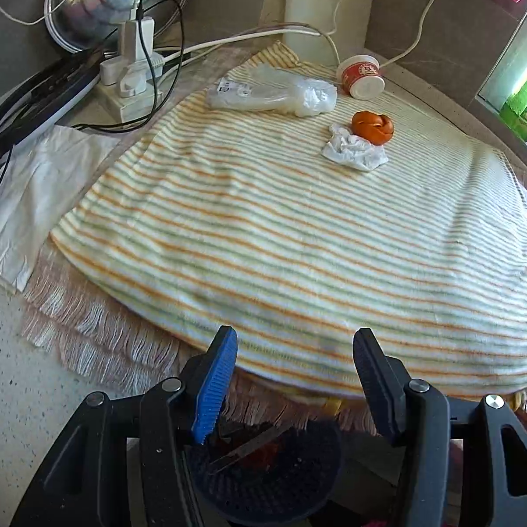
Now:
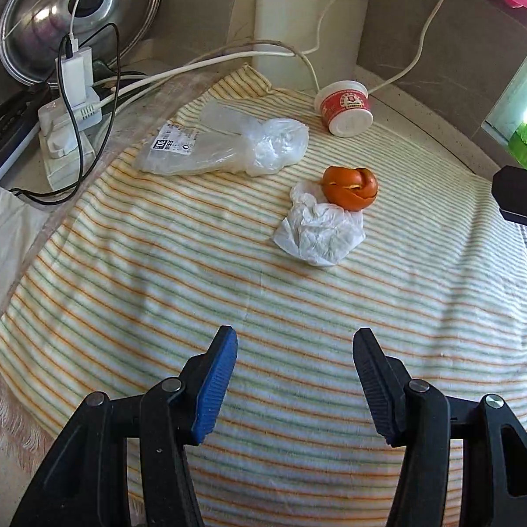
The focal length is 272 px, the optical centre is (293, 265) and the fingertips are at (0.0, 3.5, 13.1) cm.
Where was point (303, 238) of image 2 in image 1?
[344, 153]
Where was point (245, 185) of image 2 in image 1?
[293, 122]
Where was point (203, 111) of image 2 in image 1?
[253, 71]
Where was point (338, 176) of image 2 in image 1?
[364, 117]
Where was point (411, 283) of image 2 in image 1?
[426, 194]
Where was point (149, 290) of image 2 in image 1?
[234, 175]
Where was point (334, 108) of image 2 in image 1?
[354, 75]
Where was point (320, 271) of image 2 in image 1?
[360, 174]
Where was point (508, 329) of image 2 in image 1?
[509, 240]
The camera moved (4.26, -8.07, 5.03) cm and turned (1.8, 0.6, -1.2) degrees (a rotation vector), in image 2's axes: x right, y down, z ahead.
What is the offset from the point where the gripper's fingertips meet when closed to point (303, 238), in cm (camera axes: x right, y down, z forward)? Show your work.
Same point in image 1: (344, 153)
Lens distortion: too large to triangulate
Depth ≈ 20.2 cm
Right of the camera = (x - centre x) · depth / focal length = (303 - 293) · 20.2 / 272 = 0.7 cm
Down from the camera = (y - centre y) · depth / focal length = (238 - 265) · 20.2 / 272 = -2.0 cm
Offset = (right, down, depth) - fingertips = (0.7, -2.0, 20.2) - (0.0, 3.5, 13.1) = (0.7, -5.5, 7.1) cm
Between the fingers? no
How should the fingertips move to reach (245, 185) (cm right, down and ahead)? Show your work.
Same point in image 1: (293, 122)
Lens distortion: too large to triangulate
Depth ≈ 22.5 cm
Right of the camera ≈ -4.2 cm
Down from the camera ≈ -6.9 cm
Offset = (right, down, depth) - fingertips = (-4.2, -6.9, 22.5) - (0.0, 3.5, 13.1) = (-4.2, -10.4, 9.4) cm
Between the fingers? no
